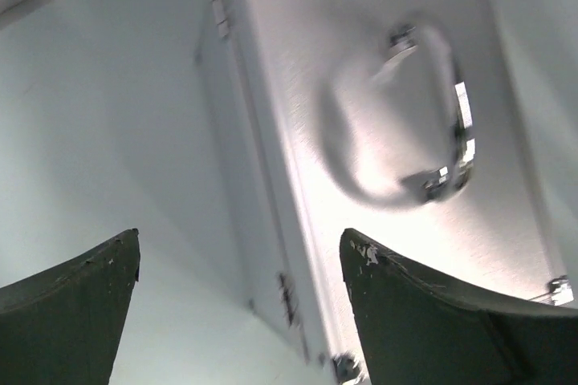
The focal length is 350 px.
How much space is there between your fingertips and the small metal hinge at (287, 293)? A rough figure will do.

~7cm.

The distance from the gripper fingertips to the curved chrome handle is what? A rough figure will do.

~12cm.

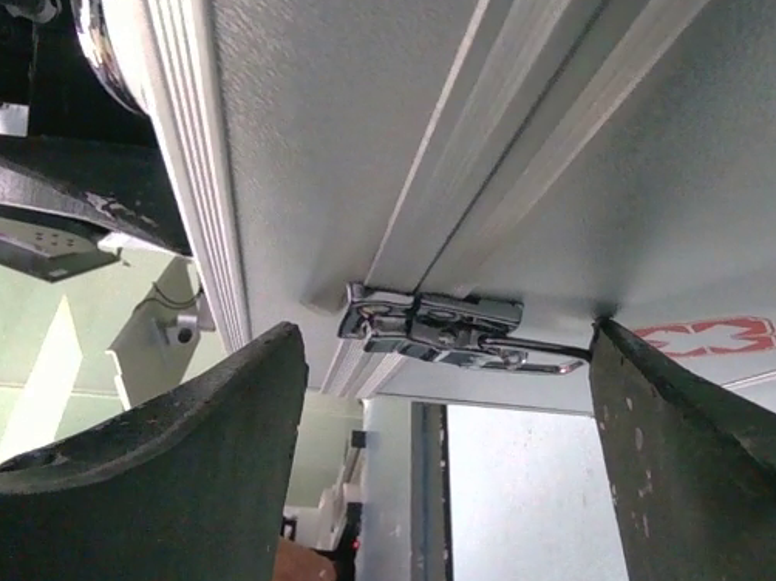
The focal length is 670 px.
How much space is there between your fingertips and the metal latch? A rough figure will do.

~1cm.

